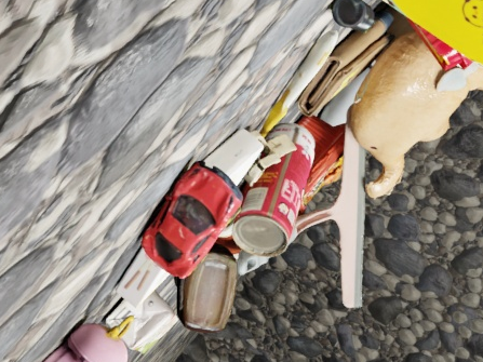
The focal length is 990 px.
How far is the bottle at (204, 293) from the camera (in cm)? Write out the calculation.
Endpoints: (218, 243), (199, 332)
Physical size ≈ 8.6 cm
Size in pixels = sqrt((218 - 199)^2 + (332 - 243)^2) = 91 px
Depth = focal length * physical size / size in pixels = 990 * 8.6 / 91 = 93.6 cm
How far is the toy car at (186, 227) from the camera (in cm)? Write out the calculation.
Endpoints: (223, 173), (157, 265)
Physical size ≈ 8.3 cm
Size in pixels = sqrt((223 - 157)^2 + (265 - 173)^2) = 113 px
Depth = focal length * physical size / size in pixels = 990 * 8.3 / 113 = 72.7 cm
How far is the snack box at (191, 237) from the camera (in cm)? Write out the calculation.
Endpoints: (251, 130), (133, 306)
Physical size ≈ 17.2 cm
Size in pixels = sqrt((251 - 133)^2 + (306 - 130)^2) = 212 px
Depth = focal length * physical size / size in pixels = 990 * 17.2 / 212 = 80.3 cm
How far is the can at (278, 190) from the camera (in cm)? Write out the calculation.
Endpoints: (306, 128), (253, 255)
Physical size ≈ 12.9 cm
Size in pixels = sqrt((306 - 253)^2 + (255 - 128)^2) = 138 px
Depth = focal length * physical size / size in pixels = 990 * 12.9 / 138 = 92.5 cm
